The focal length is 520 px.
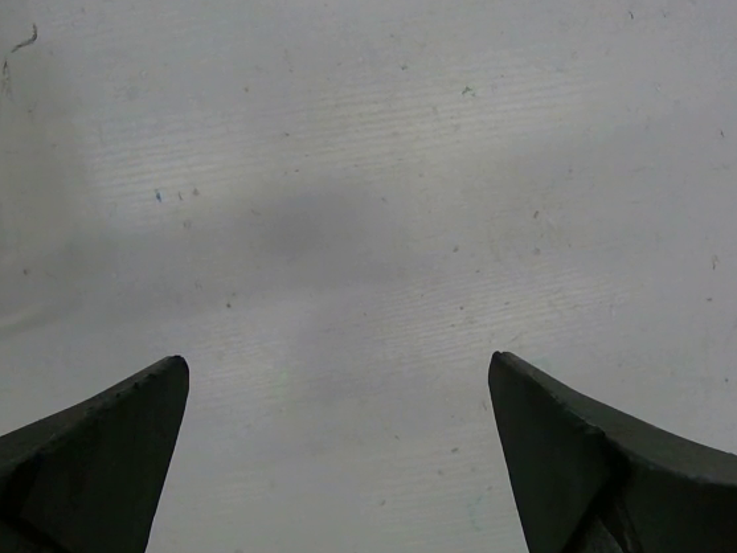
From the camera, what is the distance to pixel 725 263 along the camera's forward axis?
26.9 centimetres

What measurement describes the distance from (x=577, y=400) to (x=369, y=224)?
165mm

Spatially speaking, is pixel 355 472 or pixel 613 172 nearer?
pixel 613 172

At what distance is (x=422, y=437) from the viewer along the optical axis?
28.1 cm

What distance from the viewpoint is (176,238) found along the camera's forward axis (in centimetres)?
25.6

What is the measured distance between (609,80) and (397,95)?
0.342ft

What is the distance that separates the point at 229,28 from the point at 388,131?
8.8 cm

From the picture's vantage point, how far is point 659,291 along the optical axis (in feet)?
0.888

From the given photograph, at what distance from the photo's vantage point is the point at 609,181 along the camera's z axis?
10.19 inches

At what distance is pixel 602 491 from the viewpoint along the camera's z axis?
83 mm

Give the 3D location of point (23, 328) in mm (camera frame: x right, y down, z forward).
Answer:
(-176, 27, 261)

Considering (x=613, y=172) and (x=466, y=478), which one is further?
(x=466, y=478)

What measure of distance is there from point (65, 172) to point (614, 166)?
27.1cm

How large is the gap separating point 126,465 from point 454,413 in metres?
0.199

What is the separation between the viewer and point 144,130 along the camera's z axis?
9.67 inches

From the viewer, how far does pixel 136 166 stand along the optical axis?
248mm

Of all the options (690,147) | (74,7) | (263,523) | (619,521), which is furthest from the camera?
(263,523)

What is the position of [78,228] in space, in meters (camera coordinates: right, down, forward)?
(-0.143, -0.024, 0.253)

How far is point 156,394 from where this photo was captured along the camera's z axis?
0.411 feet

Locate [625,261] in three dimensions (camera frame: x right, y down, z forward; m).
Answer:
(0.133, -0.008, 0.267)

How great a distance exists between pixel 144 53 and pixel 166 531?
9.87 inches

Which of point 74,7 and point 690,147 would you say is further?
point 690,147

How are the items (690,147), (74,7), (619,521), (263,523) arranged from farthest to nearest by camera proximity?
(263,523)
(690,147)
(74,7)
(619,521)
